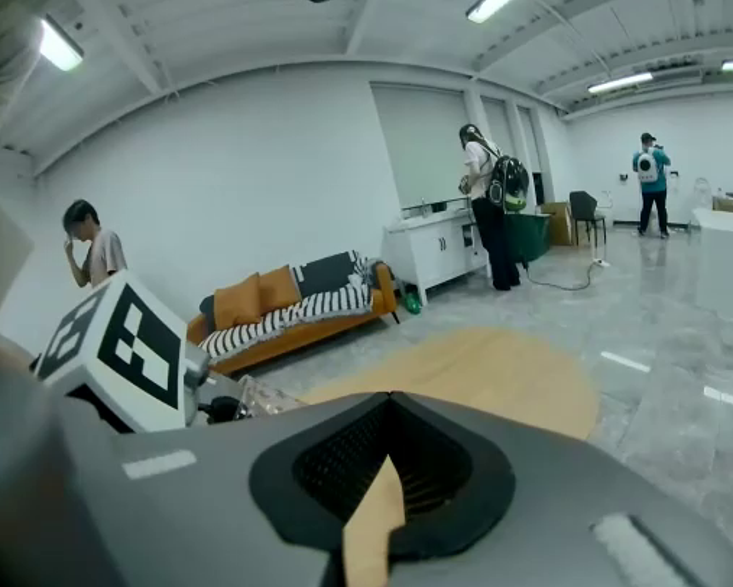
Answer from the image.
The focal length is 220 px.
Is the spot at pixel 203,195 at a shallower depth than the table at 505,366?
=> no
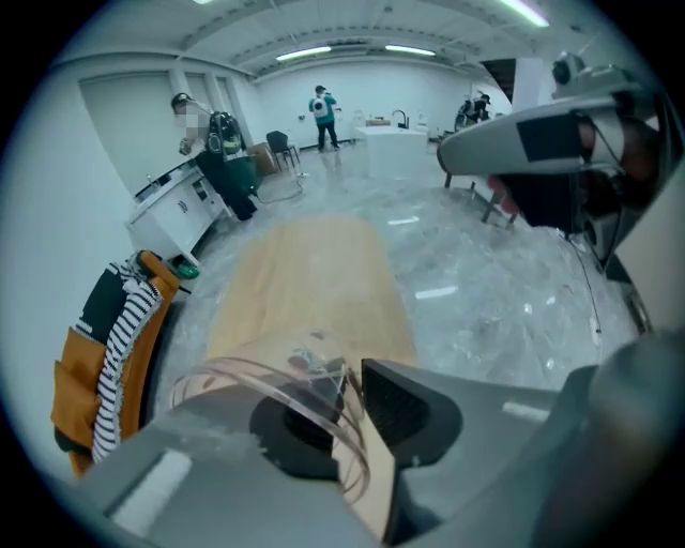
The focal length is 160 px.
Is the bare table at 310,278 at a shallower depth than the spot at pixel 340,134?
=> yes
